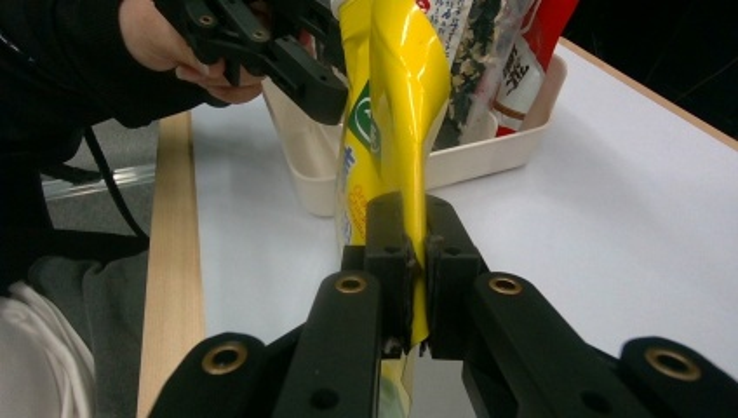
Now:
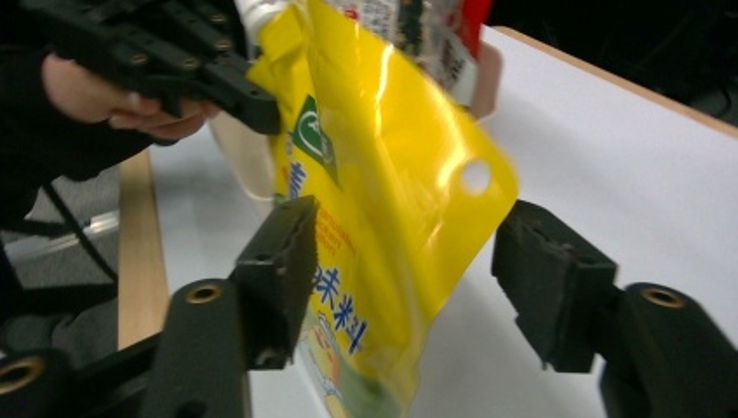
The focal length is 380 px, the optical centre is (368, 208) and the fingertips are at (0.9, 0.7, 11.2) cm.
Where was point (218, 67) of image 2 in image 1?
[288, 44]
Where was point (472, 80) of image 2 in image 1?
[535, 88]
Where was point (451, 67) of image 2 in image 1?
[513, 71]
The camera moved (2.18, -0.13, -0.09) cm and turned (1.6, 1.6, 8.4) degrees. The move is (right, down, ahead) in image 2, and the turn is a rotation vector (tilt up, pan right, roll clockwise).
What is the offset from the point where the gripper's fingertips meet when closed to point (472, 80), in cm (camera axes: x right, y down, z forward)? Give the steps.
Same point in image 1: (535, 88)
Lens distortion: small
Corrected for the turn = (535, 88) rotated by (-1.6, -1.6, -8.4) degrees = (503, 79)
Disparity in x = 503 − 472 = 31 px
Pixels from centre = 503 − 368 = 135 px
Depth = (focal length × move right − pixels from centre × move ahead) / disparity = (380 × 2.18 − 135 × (-0.09)) / 31 = (828.4 − (-12.15)) / 31 = 840.55 / 31 = 27.1 cm
Right of the camera = (x − centre x) × depth / focal length = (472 − 368) × 27.1 / 380 = 7.4 cm
Down from the camera = (y − centre y) × depth / focal length = (80 − 208) × 27.1 / 380 = -9.1 cm
Offset = (right, down, depth) − fingertips = (7.4, -9.1, 27.1) − (0.9, 0.7, 11.2) = (6.5, -9.8, 15.9) cm
Would closing now pinch that exact spot? no
